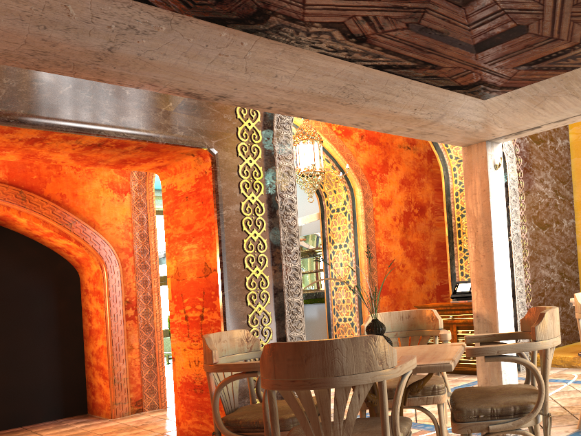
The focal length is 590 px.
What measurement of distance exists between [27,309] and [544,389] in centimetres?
719

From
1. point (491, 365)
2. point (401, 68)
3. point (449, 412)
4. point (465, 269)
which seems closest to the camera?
point (401, 68)

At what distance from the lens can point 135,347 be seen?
8252 millimetres

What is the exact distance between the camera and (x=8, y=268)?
8418 millimetres

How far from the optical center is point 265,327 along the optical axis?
5.62 metres

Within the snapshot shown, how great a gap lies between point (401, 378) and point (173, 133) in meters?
3.41

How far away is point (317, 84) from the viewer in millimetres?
3294

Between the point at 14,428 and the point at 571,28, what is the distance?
8.00 meters

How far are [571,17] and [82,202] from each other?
22.3 ft

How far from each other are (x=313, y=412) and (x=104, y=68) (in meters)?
1.82

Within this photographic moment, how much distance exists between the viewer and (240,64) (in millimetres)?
3033

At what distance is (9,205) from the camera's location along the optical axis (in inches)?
305

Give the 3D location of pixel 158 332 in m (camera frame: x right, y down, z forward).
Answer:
(-1.69, 1.54, 8.36)

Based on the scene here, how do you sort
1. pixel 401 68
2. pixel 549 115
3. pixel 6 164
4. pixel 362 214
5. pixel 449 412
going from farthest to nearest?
pixel 362 214 > pixel 6 164 > pixel 449 412 > pixel 549 115 > pixel 401 68

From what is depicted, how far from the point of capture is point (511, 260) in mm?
7959

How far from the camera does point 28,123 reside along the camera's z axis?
4.85 metres

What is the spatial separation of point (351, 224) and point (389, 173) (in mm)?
1298

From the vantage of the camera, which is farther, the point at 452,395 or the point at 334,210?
the point at 334,210

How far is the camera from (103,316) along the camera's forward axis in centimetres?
814

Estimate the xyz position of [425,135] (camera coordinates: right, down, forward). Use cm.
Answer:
(96, -61, 428)

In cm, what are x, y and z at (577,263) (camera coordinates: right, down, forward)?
(472, 71, 902)

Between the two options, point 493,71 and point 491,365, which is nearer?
point 493,71

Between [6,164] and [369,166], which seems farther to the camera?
[369,166]
